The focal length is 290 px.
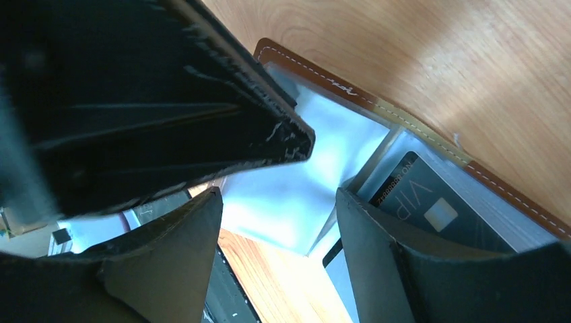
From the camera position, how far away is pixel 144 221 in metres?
0.322

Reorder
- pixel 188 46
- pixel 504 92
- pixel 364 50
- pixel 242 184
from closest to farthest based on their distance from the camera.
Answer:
pixel 188 46 → pixel 504 92 → pixel 364 50 → pixel 242 184

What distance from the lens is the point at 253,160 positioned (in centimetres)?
9.7

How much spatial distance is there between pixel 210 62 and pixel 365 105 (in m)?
0.076

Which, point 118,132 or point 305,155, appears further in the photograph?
point 305,155

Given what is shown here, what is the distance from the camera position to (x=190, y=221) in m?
0.097

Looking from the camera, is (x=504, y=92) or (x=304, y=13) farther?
(x=304, y=13)

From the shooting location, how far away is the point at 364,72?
12.9 centimetres

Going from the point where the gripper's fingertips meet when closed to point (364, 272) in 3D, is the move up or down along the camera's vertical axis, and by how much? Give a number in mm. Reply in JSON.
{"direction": "down", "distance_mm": 23}

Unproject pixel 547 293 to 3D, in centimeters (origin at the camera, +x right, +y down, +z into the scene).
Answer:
(3.3, 1.7, 3.6)

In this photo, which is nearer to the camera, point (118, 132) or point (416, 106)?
point (118, 132)

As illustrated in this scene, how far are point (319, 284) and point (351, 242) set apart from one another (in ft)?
0.245

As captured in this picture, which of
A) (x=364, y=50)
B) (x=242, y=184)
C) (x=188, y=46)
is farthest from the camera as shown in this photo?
(x=242, y=184)

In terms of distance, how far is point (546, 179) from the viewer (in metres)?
0.099

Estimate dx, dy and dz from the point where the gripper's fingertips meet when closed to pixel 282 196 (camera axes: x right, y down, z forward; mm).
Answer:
(6, 1, 1)

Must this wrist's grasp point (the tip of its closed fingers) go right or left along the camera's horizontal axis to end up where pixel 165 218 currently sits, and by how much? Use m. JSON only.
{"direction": "left", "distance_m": 0.035}

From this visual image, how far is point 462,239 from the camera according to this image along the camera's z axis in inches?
4.20

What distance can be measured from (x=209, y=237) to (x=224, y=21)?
0.129 m

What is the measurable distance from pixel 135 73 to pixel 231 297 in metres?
0.231

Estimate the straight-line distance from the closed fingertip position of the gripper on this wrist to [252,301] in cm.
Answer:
13.2

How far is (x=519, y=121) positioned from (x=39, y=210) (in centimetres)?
14.6

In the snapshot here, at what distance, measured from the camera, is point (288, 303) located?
0.208 meters

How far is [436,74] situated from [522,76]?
0.026m

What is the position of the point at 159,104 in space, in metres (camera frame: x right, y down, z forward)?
(-0.033, -0.015, 0.076)

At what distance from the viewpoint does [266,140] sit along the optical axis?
9.5 centimetres

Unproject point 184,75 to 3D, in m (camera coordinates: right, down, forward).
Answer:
(-0.025, -0.022, 0.075)

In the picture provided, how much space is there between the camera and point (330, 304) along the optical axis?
0.595 ft
